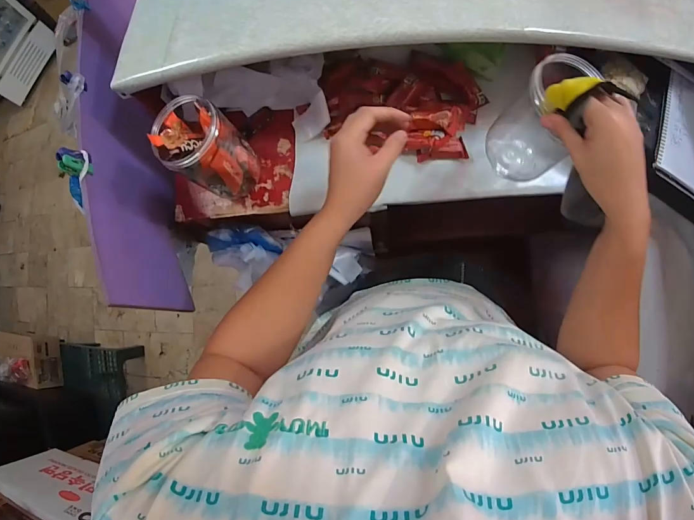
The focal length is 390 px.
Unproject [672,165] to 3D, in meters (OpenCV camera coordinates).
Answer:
(0.452, -0.124, 0.392)

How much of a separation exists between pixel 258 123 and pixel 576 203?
0.499 metres

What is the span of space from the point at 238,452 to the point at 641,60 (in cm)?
66.5

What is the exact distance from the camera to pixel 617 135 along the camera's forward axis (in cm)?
23.4

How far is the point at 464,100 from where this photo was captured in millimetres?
537

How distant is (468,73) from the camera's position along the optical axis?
0.536m

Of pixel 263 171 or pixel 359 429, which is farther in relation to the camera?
pixel 263 171

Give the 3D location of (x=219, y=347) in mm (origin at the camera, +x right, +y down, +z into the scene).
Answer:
(-132, 91, 383)

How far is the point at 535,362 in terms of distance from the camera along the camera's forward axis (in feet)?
0.812

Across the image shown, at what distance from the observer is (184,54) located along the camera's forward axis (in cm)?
41.2

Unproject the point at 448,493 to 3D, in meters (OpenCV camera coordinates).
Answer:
(0.044, 0.109, 0.154)

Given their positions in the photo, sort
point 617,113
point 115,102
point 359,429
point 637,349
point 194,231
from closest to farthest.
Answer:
point 359,429, point 617,113, point 637,349, point 115,102, point 194,231

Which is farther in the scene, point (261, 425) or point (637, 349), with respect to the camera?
point (637, 349)

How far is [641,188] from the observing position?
0.249 meters

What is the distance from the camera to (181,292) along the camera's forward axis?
56.5cm

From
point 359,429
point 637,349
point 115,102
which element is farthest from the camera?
point 115,102

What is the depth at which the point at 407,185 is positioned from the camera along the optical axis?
1.823 ft

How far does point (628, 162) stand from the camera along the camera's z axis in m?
0.236

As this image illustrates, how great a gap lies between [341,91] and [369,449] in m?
0.527

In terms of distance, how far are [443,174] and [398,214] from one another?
370 mm

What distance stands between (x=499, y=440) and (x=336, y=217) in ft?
0.903

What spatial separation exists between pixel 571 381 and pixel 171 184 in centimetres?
63.0

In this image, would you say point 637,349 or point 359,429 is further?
point 637,349
